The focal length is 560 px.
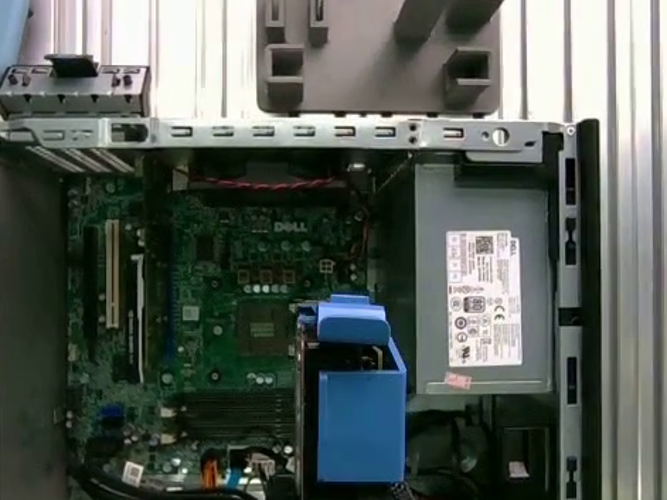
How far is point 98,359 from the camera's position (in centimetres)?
43.8

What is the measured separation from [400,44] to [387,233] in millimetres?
177

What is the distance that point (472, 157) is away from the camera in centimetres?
31.5

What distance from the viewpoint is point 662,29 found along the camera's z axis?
510 mm

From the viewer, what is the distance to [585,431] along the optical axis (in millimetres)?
312

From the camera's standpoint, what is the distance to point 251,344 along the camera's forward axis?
1.473 feet

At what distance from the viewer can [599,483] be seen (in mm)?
308

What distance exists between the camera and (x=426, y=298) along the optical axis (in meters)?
0.32

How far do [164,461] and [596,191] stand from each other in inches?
14.44

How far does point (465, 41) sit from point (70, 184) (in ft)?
1.15

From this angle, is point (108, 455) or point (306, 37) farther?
point (306, 37)

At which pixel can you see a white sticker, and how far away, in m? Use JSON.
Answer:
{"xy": [479, 298], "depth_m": 0.324}

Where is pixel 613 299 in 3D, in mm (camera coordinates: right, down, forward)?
(244, 43, 494)

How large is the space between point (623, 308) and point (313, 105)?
32.0 centimetres

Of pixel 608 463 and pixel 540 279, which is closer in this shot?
pixel 540 279

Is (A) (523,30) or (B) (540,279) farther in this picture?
(A) (523,30)

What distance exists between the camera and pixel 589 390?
0.31 m

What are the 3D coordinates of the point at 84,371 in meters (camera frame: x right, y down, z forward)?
(-0.201, 0.098, 0.437)

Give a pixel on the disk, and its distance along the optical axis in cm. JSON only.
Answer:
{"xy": [358, 404], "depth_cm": 12.6}
